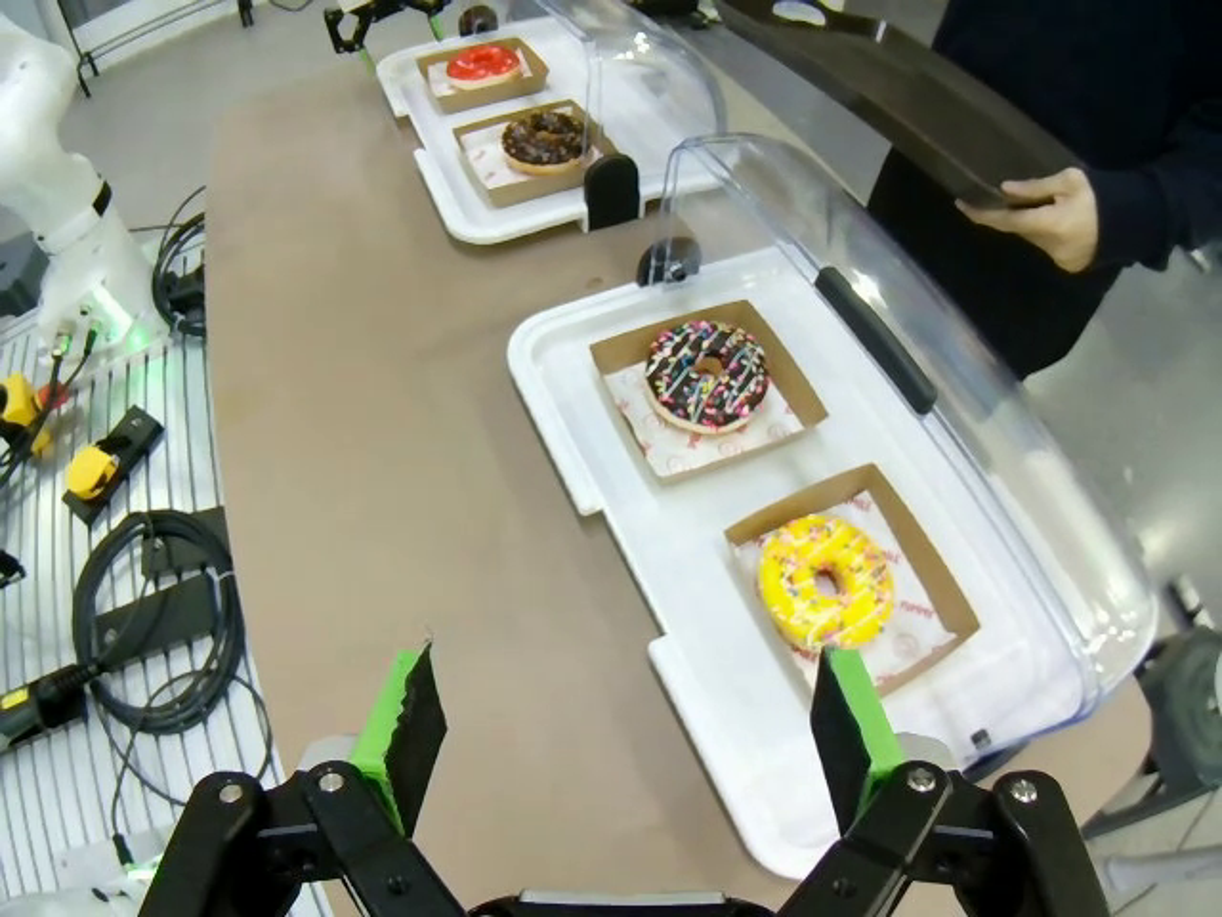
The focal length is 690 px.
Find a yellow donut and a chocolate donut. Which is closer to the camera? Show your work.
Yellow donut: at (846, 616), depth ~ 41.3 cm
Chocolate donut: at (707, 367), depth ~ 50.9 cm
Depths: 41.3 < 50.9
Closer: yellow donut
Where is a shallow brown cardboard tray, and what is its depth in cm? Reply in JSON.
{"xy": [833, 491], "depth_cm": 47.0}
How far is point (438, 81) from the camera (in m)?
0.777
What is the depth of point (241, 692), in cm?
55.1
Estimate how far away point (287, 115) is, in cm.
76.7
